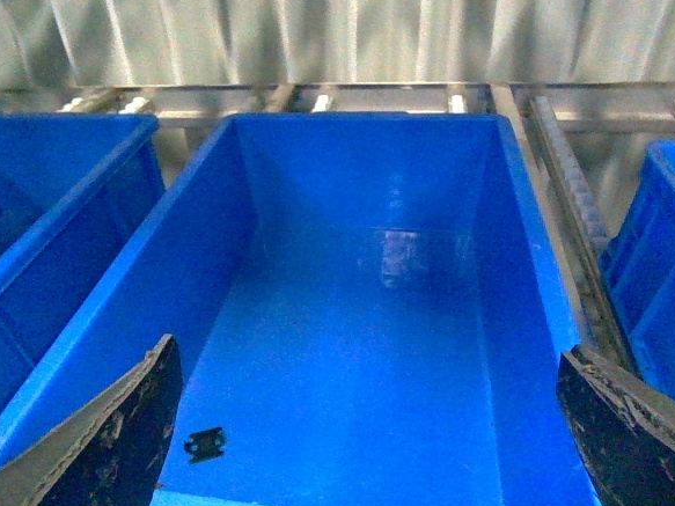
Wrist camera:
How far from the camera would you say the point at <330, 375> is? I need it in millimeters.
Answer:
495 mm
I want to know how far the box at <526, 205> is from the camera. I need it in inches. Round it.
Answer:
18 in
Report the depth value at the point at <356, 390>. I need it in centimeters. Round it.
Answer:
48 cm
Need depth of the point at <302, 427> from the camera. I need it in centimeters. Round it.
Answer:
45 cm
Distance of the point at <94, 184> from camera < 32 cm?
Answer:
no
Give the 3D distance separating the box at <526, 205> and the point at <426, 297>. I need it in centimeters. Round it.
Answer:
18 cm
